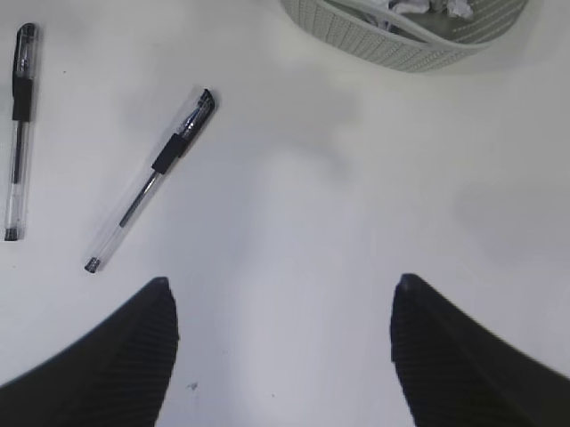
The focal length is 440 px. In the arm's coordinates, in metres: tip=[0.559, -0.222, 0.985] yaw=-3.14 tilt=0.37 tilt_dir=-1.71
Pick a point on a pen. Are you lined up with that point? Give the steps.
Pen: pixel (187, 132)
Spot straight below the gripper: (262, 215)
Gap right in the picture ≈ -0.053 m
Gap up in the picture ≈ 0.058 m
Picture right, in the arm's axes = (cos(yaw), sin(yaw)) = (cos(-3.14), sin(-3.14)) = (-1.000, -0.002)
Picture up, in the arm's axes = (-sin(yaw), cos(yaw)) = (0.002, -1.000)
Move = gap right × picture right + gap up × picture up = -0.053 × (-1.000, -0.002) + 0.058 × (0.002, -1.000) = (0.053, -0.058) m
Target = tip + move = (0.559, -0.222) + (0.053, -0.058) = (0.612, -0.280) m
Length of the move = √(0.053² + (-0.058)²) = 0.079 m
Lined up (within 0.02 m)? 0.079 ≥ 0.02, so no
